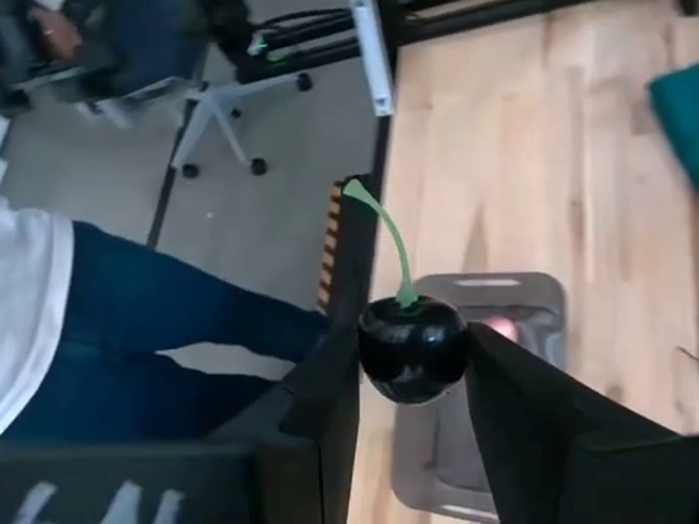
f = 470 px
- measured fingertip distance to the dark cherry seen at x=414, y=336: 0.5 in
